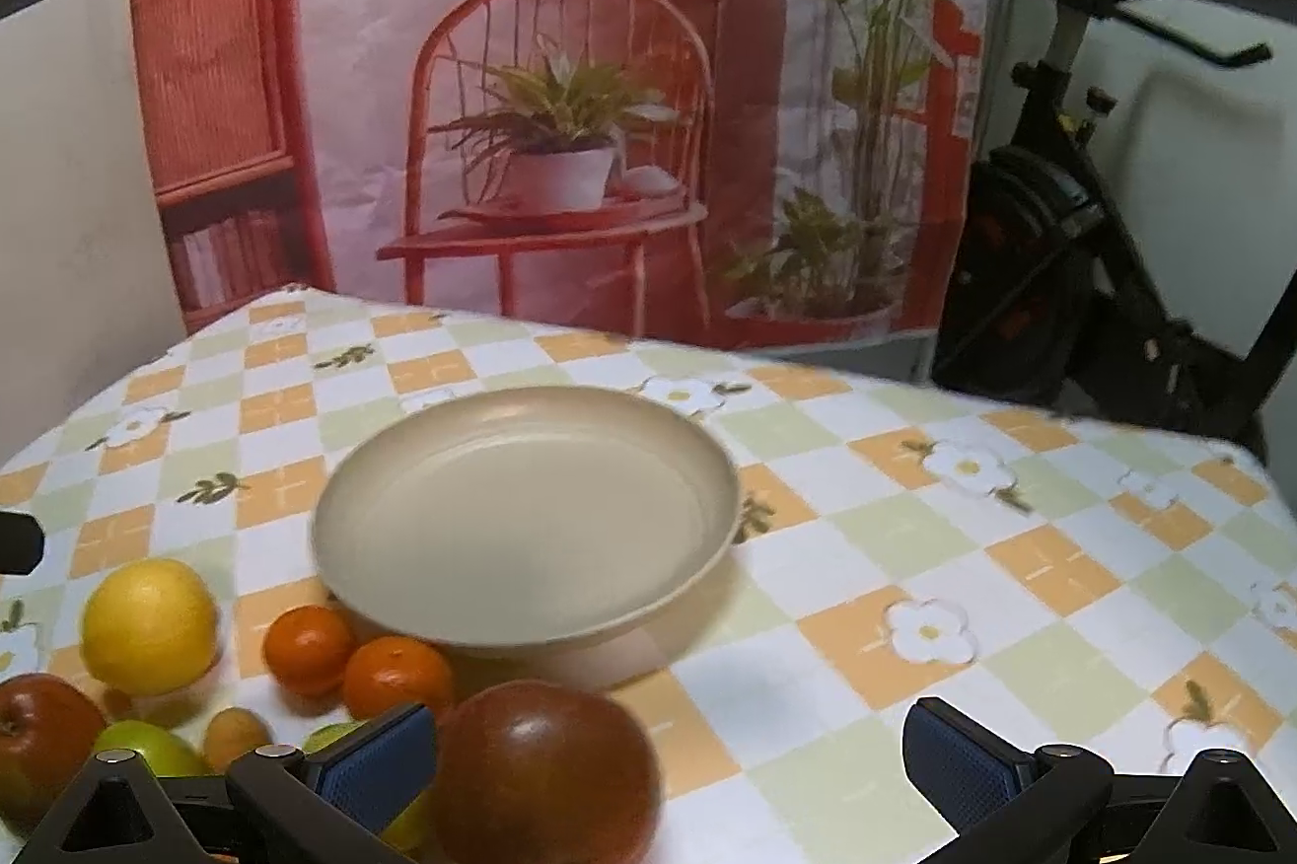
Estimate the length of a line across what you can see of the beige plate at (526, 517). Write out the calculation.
Actual size ≈ 19.2 cm
Edges: (314, 553), (739, 482)
Size in pixels = sqrt((739 - 314)^2 + (553 - 482)^2) = 431 px
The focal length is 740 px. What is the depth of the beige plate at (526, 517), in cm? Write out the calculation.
Depth = focal length * actual size / size in pixels = 740 * 19.2 / 431 = 33.0 cm
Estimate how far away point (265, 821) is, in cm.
6.8
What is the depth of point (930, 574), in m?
0.320
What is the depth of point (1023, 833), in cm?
7.0
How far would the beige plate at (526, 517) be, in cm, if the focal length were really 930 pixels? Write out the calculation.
Depth = focal length * actual size / size in pixels = 930 * 19.2 / 431 = 41.4 cm
